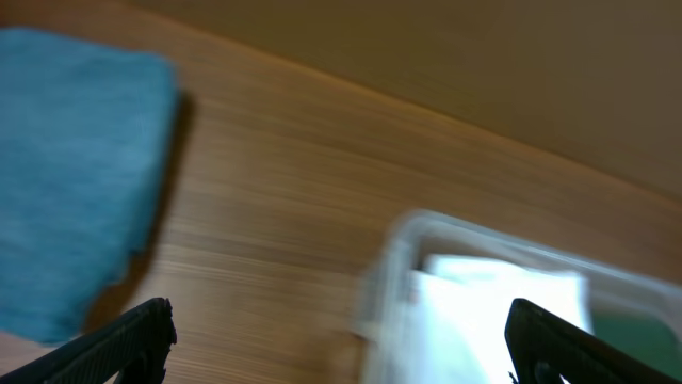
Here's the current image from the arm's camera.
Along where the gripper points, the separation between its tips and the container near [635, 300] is 160 mm.
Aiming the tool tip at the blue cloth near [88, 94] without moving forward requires 223 mm to the left and 17 mm up.
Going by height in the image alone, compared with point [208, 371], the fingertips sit higher.
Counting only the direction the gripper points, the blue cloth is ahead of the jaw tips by 238 mm.
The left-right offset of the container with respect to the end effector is 260 mm to the right.
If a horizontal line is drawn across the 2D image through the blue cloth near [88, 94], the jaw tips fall below it.
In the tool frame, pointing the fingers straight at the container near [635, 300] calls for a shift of 260 mm to the right and 146 mm down.
